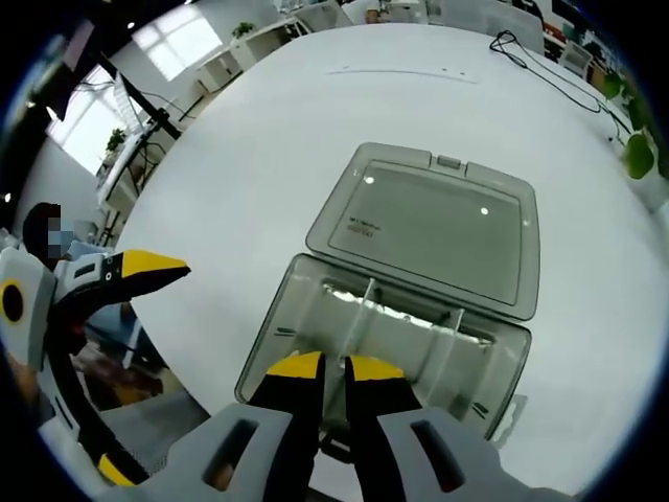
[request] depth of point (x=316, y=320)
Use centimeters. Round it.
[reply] Approx. 17 centimeters
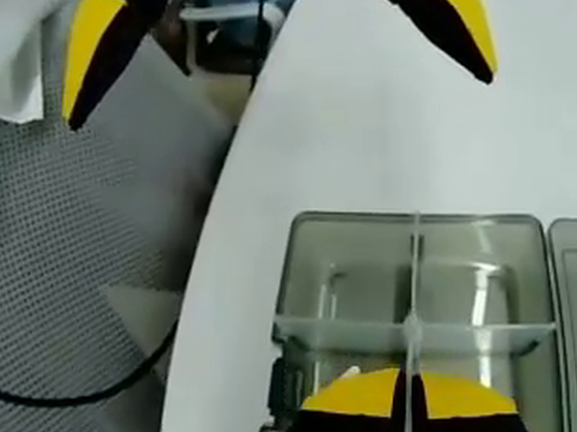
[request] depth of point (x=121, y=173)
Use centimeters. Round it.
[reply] Approx. 23 centimeters
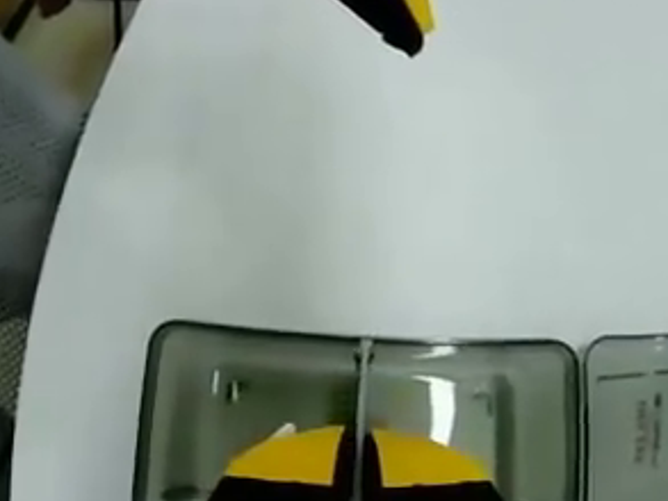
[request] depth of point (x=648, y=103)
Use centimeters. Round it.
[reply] Approx. 20 centimeters
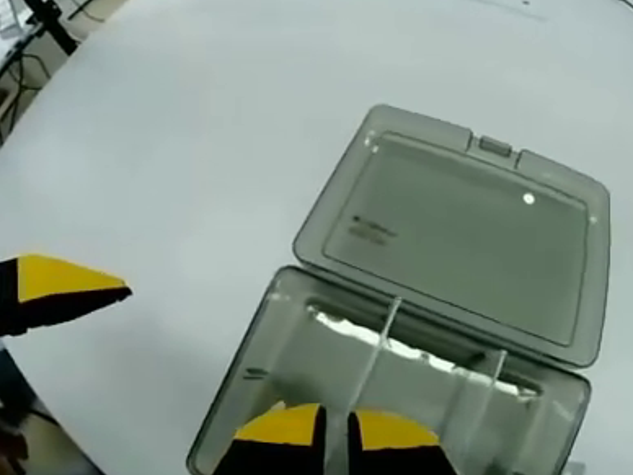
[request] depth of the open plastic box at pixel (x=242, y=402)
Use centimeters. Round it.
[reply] Approx. 16 centimeters
